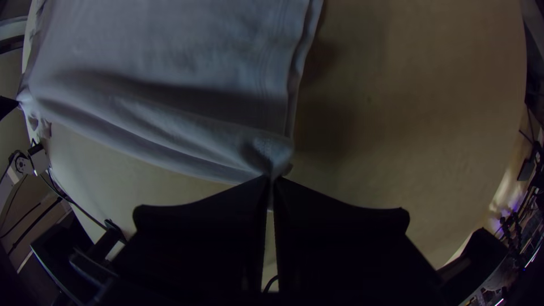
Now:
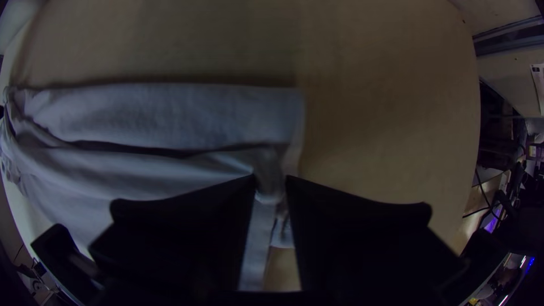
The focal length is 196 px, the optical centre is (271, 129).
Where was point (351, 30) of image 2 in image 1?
out of view
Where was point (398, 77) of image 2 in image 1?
out of view
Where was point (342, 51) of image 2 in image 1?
out of view
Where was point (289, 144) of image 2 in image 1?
moved
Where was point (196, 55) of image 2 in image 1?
out of view
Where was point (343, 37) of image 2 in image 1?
out of view
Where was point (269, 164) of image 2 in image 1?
moved
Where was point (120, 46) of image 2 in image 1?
out of view
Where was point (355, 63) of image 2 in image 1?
out of view
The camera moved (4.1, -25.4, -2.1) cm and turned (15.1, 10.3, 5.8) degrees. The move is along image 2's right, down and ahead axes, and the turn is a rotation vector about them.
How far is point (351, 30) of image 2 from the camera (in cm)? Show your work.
In image 1: out of view, so can't triangulate
Depth by eye ≈ 13.4 cm
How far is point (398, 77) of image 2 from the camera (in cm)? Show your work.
In image 1: out of view, so can't triangulate
Depth by eye ≈ 13.9 cm
